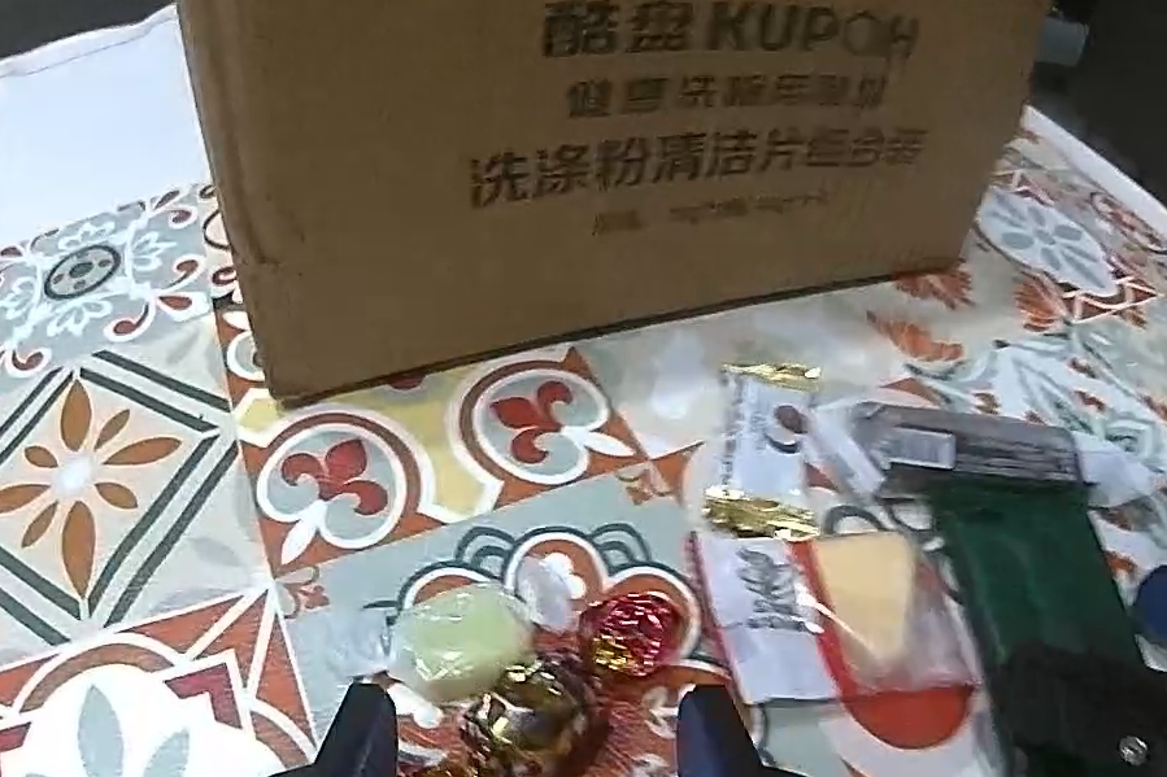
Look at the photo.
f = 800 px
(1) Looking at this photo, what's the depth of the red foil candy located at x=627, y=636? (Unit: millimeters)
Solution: 149 millimeters
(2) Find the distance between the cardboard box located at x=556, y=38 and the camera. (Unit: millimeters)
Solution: 139 millimeters
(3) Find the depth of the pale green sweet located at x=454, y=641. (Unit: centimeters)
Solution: 15 centimeters
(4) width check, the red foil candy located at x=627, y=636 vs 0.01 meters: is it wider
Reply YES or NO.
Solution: YES
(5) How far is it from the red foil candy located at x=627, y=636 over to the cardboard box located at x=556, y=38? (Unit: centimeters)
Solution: 12 centimeters
